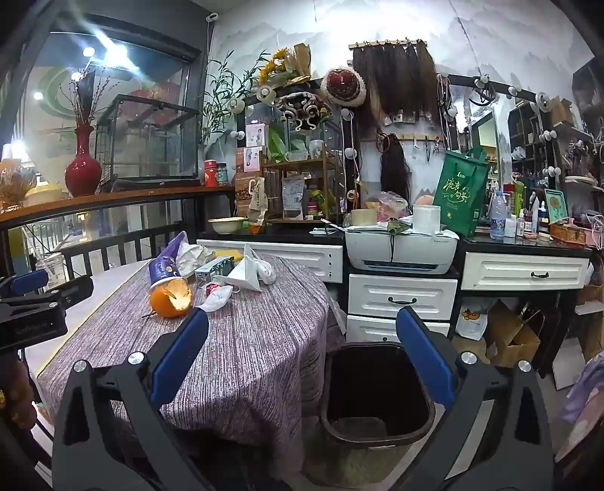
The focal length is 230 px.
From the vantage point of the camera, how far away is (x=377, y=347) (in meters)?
0.526

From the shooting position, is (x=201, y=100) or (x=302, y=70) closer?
(x=302, y=70)

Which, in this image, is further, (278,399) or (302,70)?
(302,70)

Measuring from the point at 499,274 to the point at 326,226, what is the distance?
30.82 inches

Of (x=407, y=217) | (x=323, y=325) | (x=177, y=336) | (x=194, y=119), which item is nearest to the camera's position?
(x=177, y=336)

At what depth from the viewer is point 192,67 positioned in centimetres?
139.8

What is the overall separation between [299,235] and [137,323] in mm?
723

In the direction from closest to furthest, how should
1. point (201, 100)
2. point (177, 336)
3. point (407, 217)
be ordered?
point (177, 336)
point (407, 217)
point (201, 100)

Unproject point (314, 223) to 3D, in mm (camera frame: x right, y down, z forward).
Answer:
(53, -105, 1153)

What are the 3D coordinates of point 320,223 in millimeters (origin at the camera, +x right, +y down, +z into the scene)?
(82, -102, 1109)

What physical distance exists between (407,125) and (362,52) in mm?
524

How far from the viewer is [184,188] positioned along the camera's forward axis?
1081 mm

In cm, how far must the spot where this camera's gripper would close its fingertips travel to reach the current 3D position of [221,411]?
18.1

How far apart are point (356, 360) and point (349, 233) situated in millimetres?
444

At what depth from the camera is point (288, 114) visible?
112.3 centimetres

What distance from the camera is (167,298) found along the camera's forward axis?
33.5 centimetres

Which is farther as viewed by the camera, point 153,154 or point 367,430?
point 153,154

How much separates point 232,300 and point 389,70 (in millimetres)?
1293

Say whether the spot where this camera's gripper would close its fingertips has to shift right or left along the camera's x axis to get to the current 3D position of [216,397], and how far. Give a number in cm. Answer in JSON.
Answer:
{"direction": "left", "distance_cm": 9.4}

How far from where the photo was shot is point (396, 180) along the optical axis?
3.467 feet

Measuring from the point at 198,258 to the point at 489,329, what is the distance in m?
1.316

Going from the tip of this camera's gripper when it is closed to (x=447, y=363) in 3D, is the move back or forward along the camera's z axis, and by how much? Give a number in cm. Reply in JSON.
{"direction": "back", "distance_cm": 6.6}

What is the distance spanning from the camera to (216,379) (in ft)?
0.733

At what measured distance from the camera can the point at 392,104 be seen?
98.6cm

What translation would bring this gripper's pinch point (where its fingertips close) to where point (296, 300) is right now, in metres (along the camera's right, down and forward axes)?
(-0.015, 0.071, 0.312)

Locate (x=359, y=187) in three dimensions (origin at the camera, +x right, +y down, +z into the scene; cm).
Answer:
(28.4, -29.3, 114.2)

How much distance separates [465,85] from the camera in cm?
79.1
